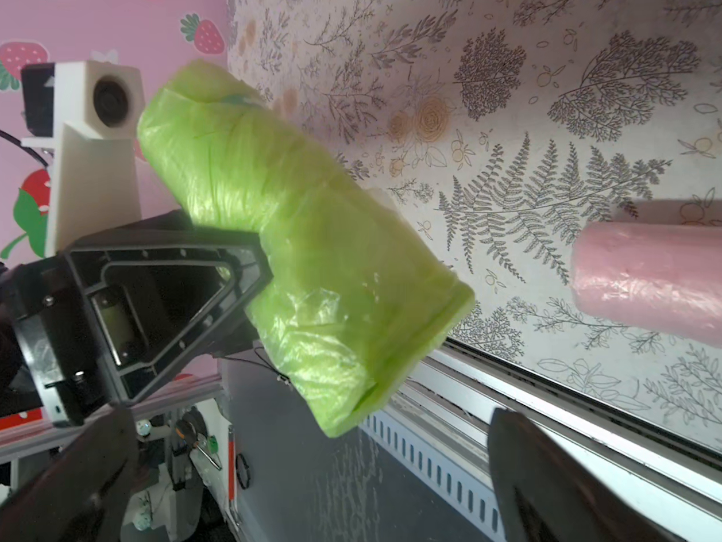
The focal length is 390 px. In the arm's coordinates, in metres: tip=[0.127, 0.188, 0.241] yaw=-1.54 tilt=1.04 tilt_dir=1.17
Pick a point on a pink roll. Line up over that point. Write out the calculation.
Pink roll: at (717, 287)
Where the gripper would land: (384, 408)
Error right in the picture ≈ 0.030 m
Error up in the picture ≈ 0.015 m
Picture right, in the arm's axes = (cos(yaw), sin(yaw)) = (cos(-1.54), sin(-1.54)) = (0.031, -1.000)
Picture up, in the arm's axes = (-sin(yaw), cos(yaw)) = (1.000, 0.031)
Move = error right × picture right + error up × picture up = 0.030 × (0.031, -1.000) + 0.015 × (1.000, 0.031) = (0.016, -0.030) m
Goal = tip + move = (0.127, 0.188) + (0.016, -0.030) = (0.143, 0.158) m
Length of the move = √(0.016² + (-0.030)²) = 0.034 m
Lined up already (within 0.02 m)? 0.034 ≥ 0.02, so no
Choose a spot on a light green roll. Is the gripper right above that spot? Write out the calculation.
Light green roll: at (329, 269)
Where the gripper would land: (384, 408)
Error right in the picture ≈ -0.016 m
Error up in the picture ≈ 0.035 m
Picture right, in the arm's axes = (cos(yaw), sin(yaw)) = (cos(-1.54), sin(-1.54)) = (0.031, -1.000)
Picture up, in the arm's axes = (-sin(yaw), cos(yaw)) = (1.000, 0.031)
Move = error right × picture right + error up × picture up = -0.016 × (0.031, -1.000) + 0.035 × (1.000, 0.031) = (0.035, 0.017) m
Goal = tip + move = (0.127, 0.188) + (0.035, 0.017) = (0.162, 0.205) m
Length of the move = √(0.035² + 0.017²) = 0.039 m
Lined up (within 0.02 m)? 0.039 ≥ 0.02, so no
